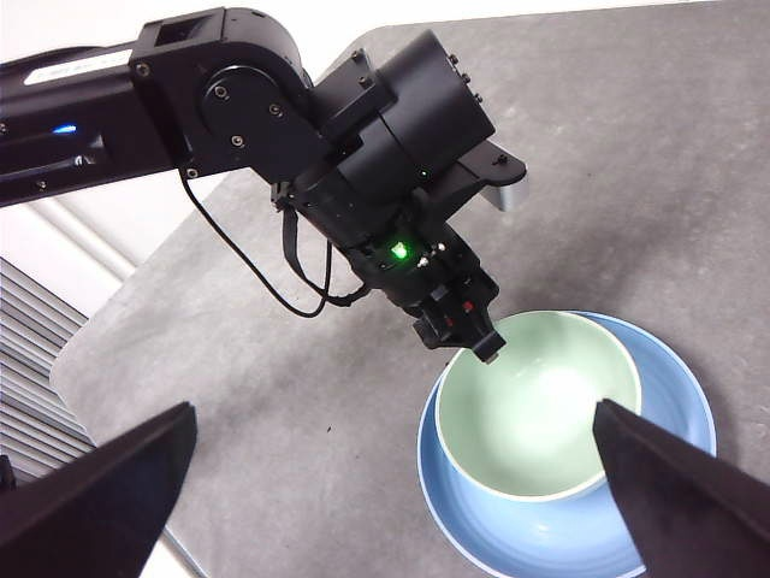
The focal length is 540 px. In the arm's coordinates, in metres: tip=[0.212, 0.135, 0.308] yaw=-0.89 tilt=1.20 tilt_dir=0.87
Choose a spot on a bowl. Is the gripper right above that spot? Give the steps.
Bowl: at (535, 403)
Going straight down, the gripper lands: below the image
Offset right in the image ≈ -0.011 m
Offset up in the image ≈ 0.161 m
Image right, in the arm's axes = (cos(yaw), sin(yaw)) = (cos(-0.89), sin(-0.89)) = (0.629, -0.777)
Image up, in the arm's axes = (-sin(yaw), cos(yaw)) = (0.777, 0.629)
Move = offset right * image right + offset up * image up = -0.011 * (0.629, -0.777) + 0.161 * (0.777, 0.629) = (0.118, 0.110) m
Goal = tip + move = (0.212, 0.135) + (0.118, 0.110) = (0.330, 0.245) m
Length of the move = sqrt(0.118^2 + 0.110^2) = 0.161 m
Lined up (within 0.02 m)? 0.161 >= 0.02, so no
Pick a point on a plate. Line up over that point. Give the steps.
Plate: at (679, 410)
Going straight down, the gripper lands: below the image
Offset right in the image ≈ 0.079 m
Offset up in the image ≈ 0.132 m
Image right, in the arm's axes = (cos(yaw), sin(yaw)) = (cos(-0.89), sin(-0.89)) = (0.629, -0.777)
Image up, in the arm's axes = (-sin(yaw), cos(yaw)) = (0.777, 0.629)
Move = offset right * image right + offset up * image up = 0.079 * (0.629, -0.777) + 0.132 * (0.777, 0.629) = (0.152, 0.022) m
Goal = tip + move = (0.212, 0.135) + (0.152, 0.022) = (0.364, 0.157) m
Length of the move = sqrt(0.152^2 + 0.022^2) = 0.154 m
Lined up before the move (within 0.02 m)? 0.154 >= 0.02, so no
